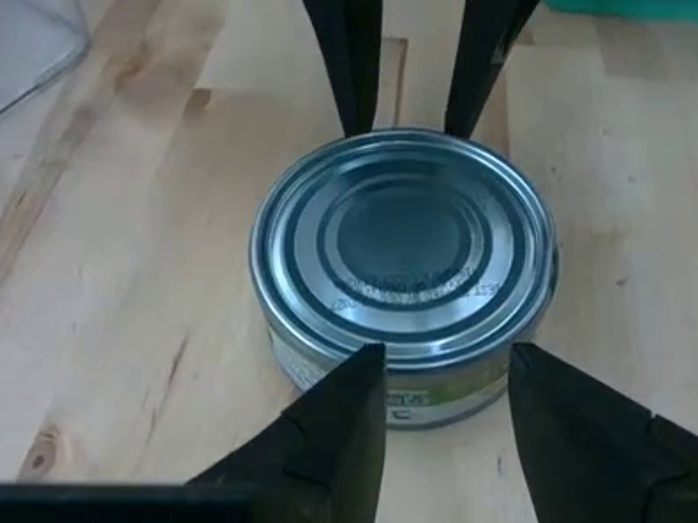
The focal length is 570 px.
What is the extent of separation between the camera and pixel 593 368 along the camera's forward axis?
16.0 cm

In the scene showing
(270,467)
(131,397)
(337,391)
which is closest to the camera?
(270,467)

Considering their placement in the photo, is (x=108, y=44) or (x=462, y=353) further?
(x=108, y=44)

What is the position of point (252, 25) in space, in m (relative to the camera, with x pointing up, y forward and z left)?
(0.111, 0.274, 0.045)

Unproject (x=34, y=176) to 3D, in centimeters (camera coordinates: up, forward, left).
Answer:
(3.1, 22.0, 11.5)

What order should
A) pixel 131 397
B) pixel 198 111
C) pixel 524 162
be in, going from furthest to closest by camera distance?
pixel 198 111 → pixel 524 162 → pixel 131 397

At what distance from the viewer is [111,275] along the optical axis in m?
0.191

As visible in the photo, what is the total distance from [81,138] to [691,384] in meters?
0.231

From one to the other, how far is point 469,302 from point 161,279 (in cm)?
10.3

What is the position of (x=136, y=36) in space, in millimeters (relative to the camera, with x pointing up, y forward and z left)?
(104, 272, 97)

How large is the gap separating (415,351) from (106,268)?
0.113 metres

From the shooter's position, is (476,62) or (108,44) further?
(108,44)

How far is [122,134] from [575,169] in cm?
17.5

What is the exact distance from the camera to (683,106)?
22.5 cm

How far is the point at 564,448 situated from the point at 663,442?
0.053 feet

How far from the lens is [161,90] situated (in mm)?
247

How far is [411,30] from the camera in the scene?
26.5 centimetres

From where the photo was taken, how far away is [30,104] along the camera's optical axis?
0.804 feet

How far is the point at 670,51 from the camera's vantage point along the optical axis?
24.7 centimetres

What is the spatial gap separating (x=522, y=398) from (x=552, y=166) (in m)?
0.136

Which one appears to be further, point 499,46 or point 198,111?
point 198,111

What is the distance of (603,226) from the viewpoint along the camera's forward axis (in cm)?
19.1

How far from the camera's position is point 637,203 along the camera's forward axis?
0.641 feet
